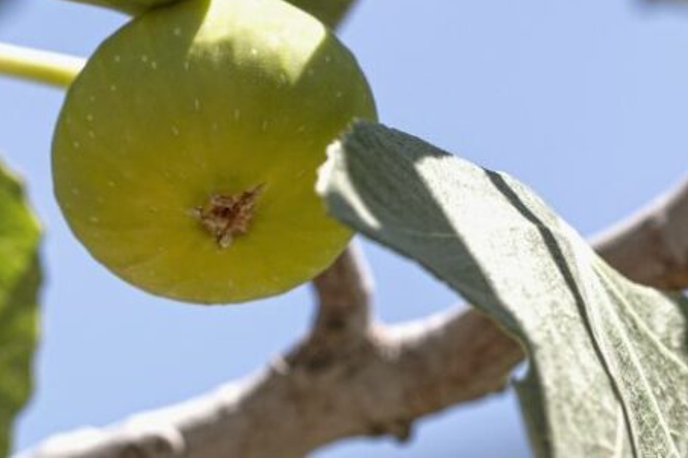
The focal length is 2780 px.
the fig fruit at <209, 146> width across (cm): 4.4
